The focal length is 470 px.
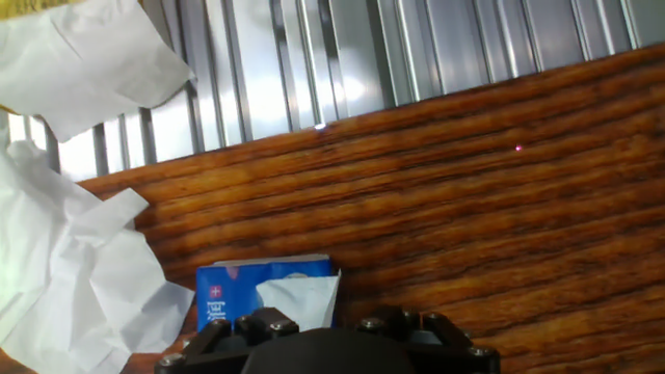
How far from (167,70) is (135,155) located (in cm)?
7.6

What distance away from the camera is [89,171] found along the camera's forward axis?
38.2cm

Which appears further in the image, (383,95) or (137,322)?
(383,95)

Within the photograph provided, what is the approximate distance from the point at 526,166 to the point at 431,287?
11.9 cm

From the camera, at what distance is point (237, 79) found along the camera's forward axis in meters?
0.387

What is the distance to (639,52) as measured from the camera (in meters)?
0.372

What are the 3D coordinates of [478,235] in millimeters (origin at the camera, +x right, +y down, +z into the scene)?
(110, 40, 361)

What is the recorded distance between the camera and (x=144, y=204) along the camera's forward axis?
14.48 inches

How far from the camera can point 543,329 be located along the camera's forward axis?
35.1 cm

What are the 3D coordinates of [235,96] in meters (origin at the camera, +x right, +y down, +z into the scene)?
(-0.082, -0.071, 0.385)

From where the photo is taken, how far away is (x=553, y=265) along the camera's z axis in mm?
356

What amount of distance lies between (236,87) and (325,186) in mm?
111

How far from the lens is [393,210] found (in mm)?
367

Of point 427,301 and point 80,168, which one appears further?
point 80,168

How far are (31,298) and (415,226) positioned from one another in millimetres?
301

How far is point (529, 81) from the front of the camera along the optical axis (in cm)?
37.4

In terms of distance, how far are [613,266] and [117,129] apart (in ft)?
1.321

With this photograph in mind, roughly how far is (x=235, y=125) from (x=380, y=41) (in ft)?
0.451

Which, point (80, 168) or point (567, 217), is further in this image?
point (80, 168)

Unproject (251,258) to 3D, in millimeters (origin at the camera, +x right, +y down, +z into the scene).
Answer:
(-66, 59, 367)

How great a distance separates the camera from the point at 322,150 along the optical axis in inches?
14.75
